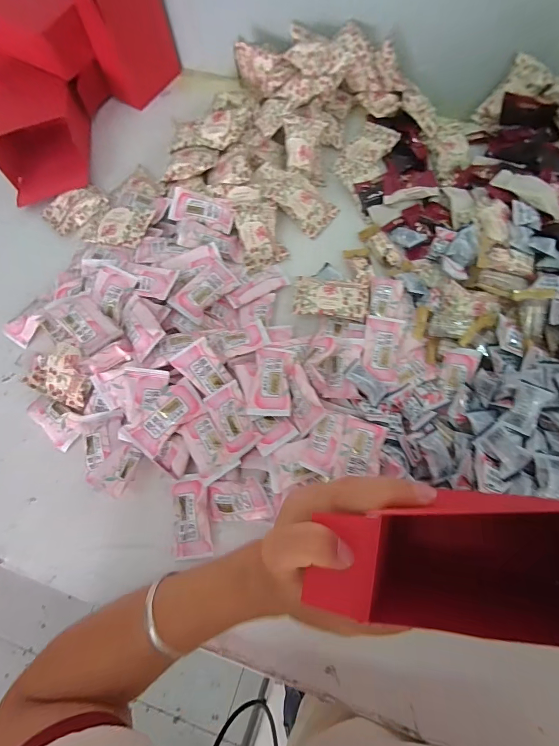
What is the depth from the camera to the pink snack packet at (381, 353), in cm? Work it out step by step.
Edge pixels: (389, 318), (381, 382)
Real size across the view ≈ 6.7 cm
Size in the image = √((389 − 381)² + (382 − 318)²) = 64 px
Focal length ≈ 340 px
Depth = focal length × real size ÷ size in the image = 340 × 6.7 ÷ 64 = 35.6 cm
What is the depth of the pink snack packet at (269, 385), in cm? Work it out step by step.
Edge pixels: (271, 346), (268, 416)
Real size across the view ≈ 6.9 cm
Size in the image = √((271 − 268)² + (416 − 346)²) = 70 px
Depth = focal length × real size ÷ size in the image = 340 × 6.9 ÷ 70 = 33.5 cm
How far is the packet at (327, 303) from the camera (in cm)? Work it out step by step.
Edge pixels: (294, 296), (369, 302)
Real size across the view ≈ 8.3 cm
Size in the image = √((369 − 294)² + (302 − 296)²) = 75 px
Depth = focal length × real size ÷ size in the image = 340 × 8.3 ÷ 75 = 37.6 cm
